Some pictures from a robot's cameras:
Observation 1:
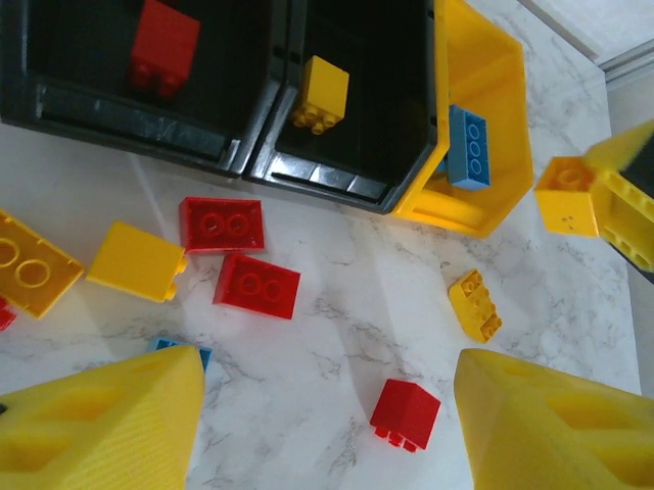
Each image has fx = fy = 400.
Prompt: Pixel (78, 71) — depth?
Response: Looks like 0.230 m.

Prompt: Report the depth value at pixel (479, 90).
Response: Around 0.384 m.

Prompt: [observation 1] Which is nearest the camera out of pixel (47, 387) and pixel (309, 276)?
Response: The nearer one is pixel (47, 387).

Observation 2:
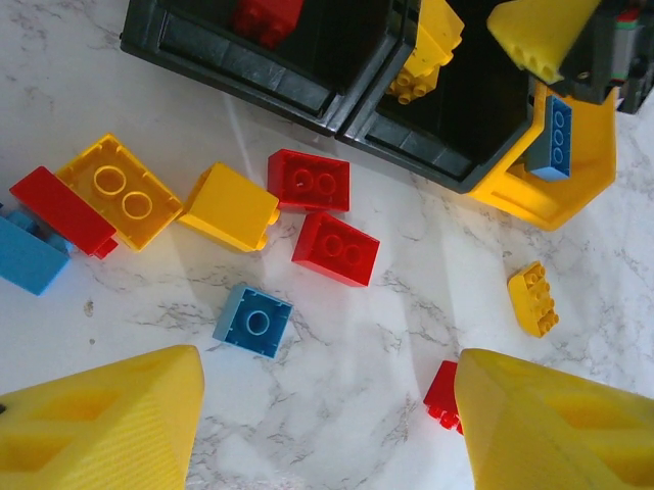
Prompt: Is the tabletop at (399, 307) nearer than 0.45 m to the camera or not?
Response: Yes.

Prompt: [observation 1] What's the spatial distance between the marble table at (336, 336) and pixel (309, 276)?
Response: 0.051 m or so.

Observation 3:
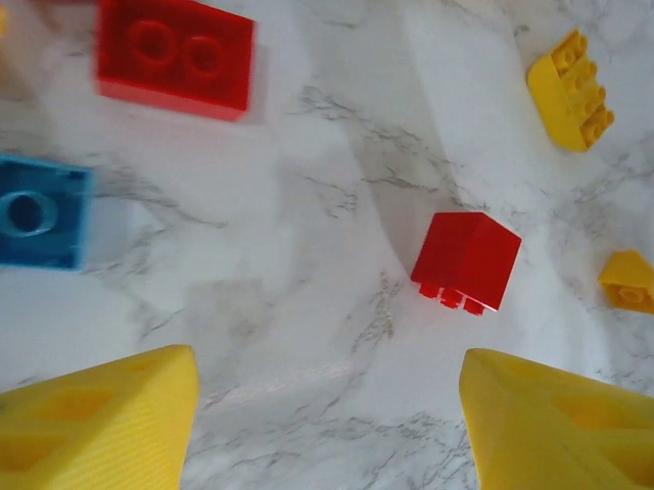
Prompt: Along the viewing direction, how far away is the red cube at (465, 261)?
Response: About 0.179 m.

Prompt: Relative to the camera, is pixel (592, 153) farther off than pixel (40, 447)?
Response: Yes.

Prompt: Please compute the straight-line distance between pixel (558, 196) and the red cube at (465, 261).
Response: That's roughly 0.122 m.

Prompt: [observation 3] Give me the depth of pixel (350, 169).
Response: The camera is 0.185 m from pixel (350, 169).

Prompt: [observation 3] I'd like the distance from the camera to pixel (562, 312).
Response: That's 0.264 m.

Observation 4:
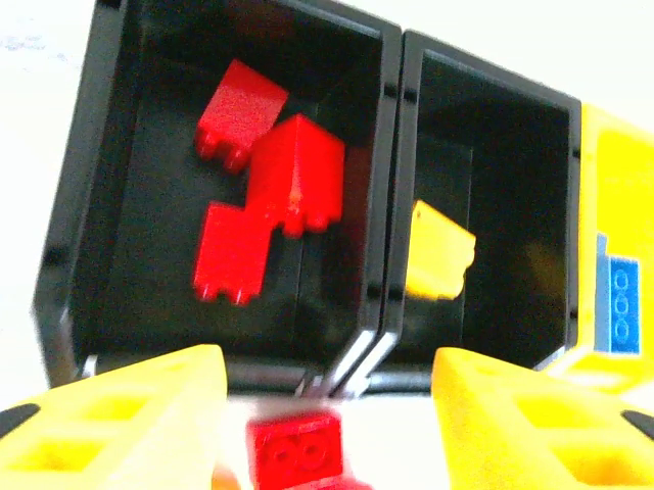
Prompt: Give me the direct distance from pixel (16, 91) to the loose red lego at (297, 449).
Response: ~0.224 m

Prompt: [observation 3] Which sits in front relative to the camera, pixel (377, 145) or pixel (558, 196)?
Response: Looks like pixel (377, 145).

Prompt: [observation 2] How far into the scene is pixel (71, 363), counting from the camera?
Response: I'd estimate 0.187 m.

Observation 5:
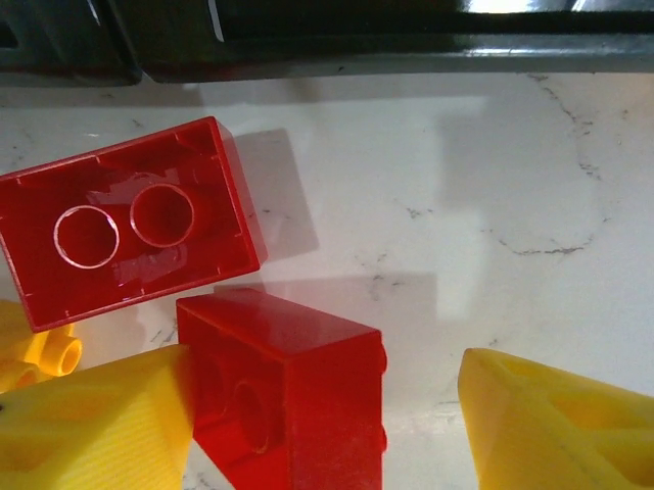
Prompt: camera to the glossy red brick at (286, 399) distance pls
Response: About 0.071 m from the camera.

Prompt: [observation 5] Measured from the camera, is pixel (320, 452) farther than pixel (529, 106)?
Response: No.

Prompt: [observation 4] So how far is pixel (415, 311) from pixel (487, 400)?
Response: approx 0.198 m

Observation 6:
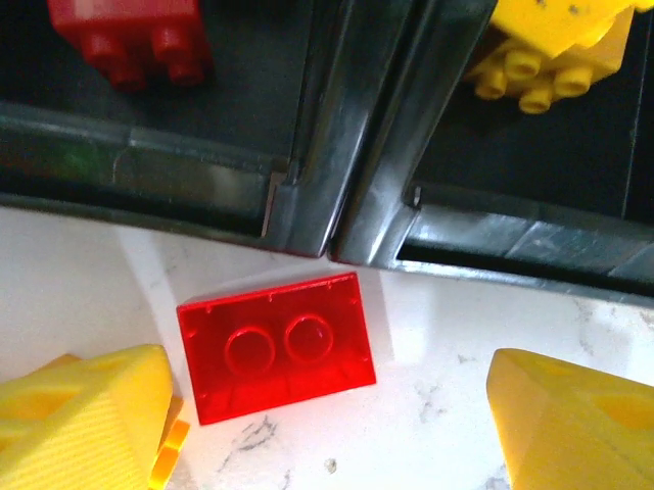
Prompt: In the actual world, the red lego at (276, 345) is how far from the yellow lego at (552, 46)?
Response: Around 0.103 m, point to point.

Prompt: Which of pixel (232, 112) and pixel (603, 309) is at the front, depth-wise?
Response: Pixel (232, 112), it seems.

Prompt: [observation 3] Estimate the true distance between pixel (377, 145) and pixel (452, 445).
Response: They're about 0.172 m apart.

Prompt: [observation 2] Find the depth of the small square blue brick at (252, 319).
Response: 0.216 m from the camera.

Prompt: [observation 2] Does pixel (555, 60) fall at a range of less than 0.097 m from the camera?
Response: No.

